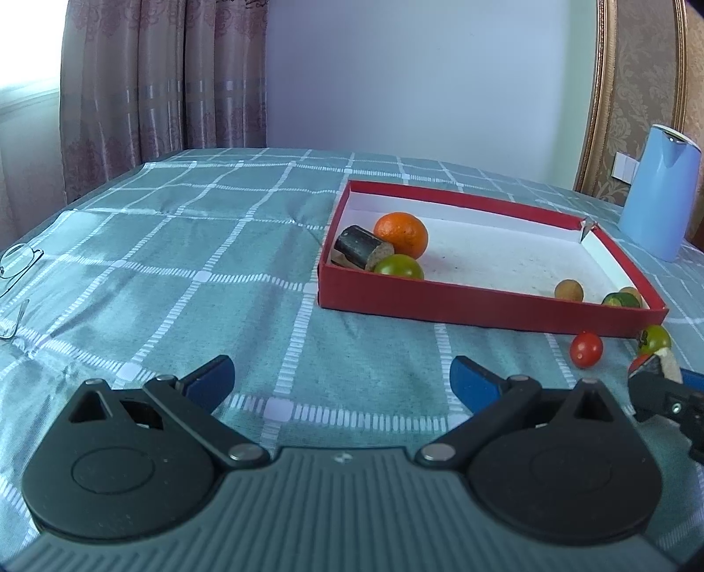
**Question:** Which of the spot at column 233, row 536 and the tray at pixel column 462, row 304 is the camera farther from?
**Answer:** The tray at pixel column 462, row 304

**Question:** I'm trying to tell which is farther from the camera, the spot at column 448, row 143 or the spot at column 80, row 379.
**Answer:** The spot at column 448, row 143

**Question:** I need to know: is the spot at column 511, row 100 nearer the camera than the spot at column 192, row 492 is? Return a boolean.
**Answer:** False

**Question:** Depth estimate for the spot at column 270, row 240, please.
**Answer:** Approx. 28.7 centimeters

**Question:** depth from camera for the spot at column 195, row 490
**Answer:** Approx. 4.7 centimeters

**Question:** How far apart are the tray at pixel column 462, row 304 and the spot at column 192, row 492 in real space, point to point?
**Answer:** Approx. 18.2 centimeters

